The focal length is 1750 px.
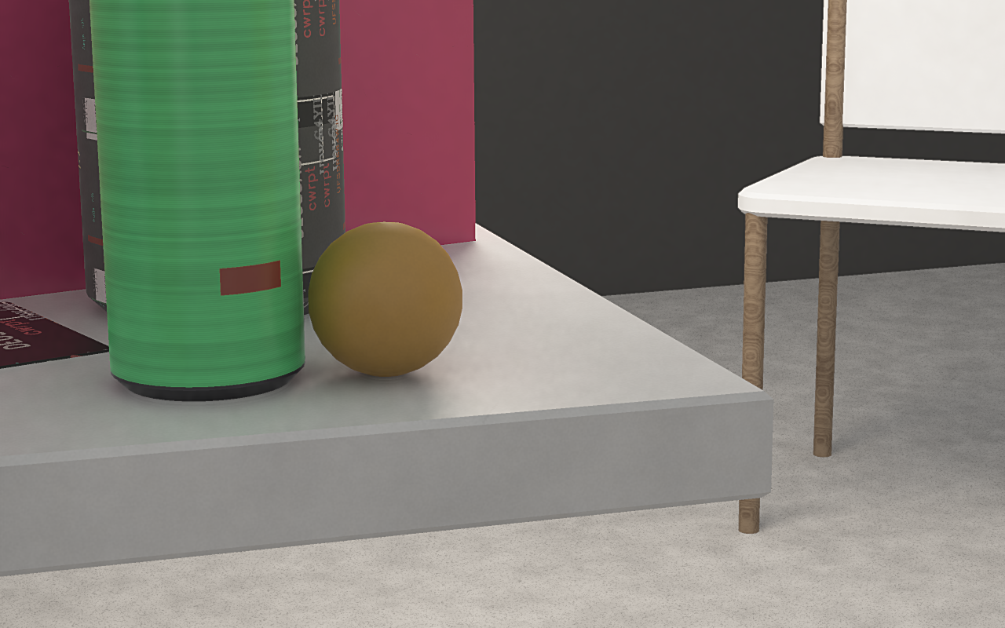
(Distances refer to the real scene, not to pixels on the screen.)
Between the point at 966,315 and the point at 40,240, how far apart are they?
3.253 metres

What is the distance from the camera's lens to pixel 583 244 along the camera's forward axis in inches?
150.51

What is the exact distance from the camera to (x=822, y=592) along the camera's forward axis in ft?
7.002

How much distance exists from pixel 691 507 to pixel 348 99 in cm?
185.7

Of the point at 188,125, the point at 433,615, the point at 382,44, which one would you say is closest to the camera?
the point at 188,125

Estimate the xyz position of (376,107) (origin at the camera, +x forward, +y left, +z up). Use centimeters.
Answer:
(66.2, 4.8, 7.8)

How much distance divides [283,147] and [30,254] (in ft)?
0.567

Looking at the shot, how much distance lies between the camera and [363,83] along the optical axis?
0.657 m

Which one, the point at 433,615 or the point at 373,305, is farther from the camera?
the point at 433,615

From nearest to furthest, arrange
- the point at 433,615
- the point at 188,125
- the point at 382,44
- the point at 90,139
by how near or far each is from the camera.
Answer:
the point at 188,125
the point at 90,139
the point at 382,44
the point at 433,615

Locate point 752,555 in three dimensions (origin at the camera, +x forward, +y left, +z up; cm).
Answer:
(226.1, -32.3, -31.2)

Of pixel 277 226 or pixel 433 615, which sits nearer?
pixel 277 226

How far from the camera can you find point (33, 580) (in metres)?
2.190

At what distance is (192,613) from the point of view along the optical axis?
2081 millimetres

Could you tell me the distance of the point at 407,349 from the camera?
0.470m

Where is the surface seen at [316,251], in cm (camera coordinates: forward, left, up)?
(55.8, 5.9, 2.0)

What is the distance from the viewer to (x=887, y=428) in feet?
9.286

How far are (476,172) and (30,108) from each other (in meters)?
3.128

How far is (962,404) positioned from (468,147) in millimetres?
2422

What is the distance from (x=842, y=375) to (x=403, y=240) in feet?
9.093

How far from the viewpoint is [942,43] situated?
2492 mm

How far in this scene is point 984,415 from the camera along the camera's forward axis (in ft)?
9.512

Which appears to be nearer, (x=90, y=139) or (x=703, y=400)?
(x=703, y=400)
